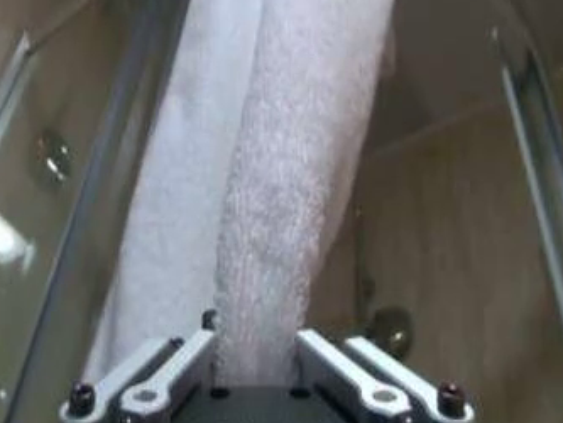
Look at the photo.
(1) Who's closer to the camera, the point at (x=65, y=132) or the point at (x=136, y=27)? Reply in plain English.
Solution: The point at (x=136, y=27) is in front.
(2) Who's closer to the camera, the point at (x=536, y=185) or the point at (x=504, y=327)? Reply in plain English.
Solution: The point at (x=536, y=185) is in front.
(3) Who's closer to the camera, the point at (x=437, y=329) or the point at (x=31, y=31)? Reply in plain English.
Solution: The point at (x=31, y=31) is in front.
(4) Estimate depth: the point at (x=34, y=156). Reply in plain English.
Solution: 39 inches.
